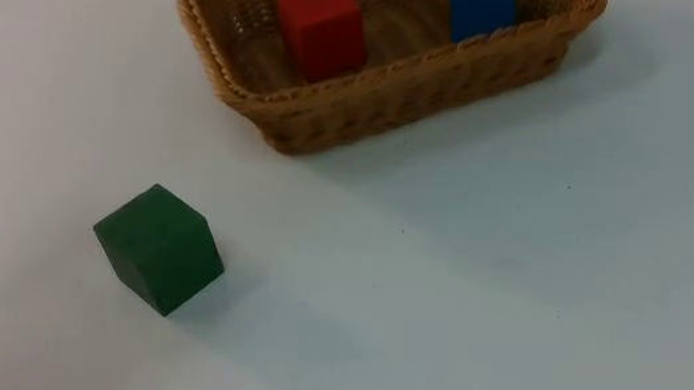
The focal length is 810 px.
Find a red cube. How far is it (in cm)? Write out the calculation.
Pixel: (321, 19)
Endpoints: (284, 42), (362, 19)
Size in pixels = sqrt((362 - 284)**2 + (42 - 19)**2) = 81 px
Real size ~ 6.4 cm
Depth = focal length * real size / size in pixels = 810 * 6.4 / 81 = 64.0 cm
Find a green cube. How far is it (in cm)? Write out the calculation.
Pixel: (157, 242)
Endpoints: (130, 201), (193, 295)
Size in pixels = sqrt((193 - 130)**2 + (295 - 201)**2) = 113 px
Real size ~ 6.8 cm
Depth = focal length * real size / size in pixels = 810 * 6.8 / 113 = 48.7 cm
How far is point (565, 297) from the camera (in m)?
0.495
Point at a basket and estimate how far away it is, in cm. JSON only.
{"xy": [418, 75], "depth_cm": 54.9}
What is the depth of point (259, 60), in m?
0.651
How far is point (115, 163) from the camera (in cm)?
59.8
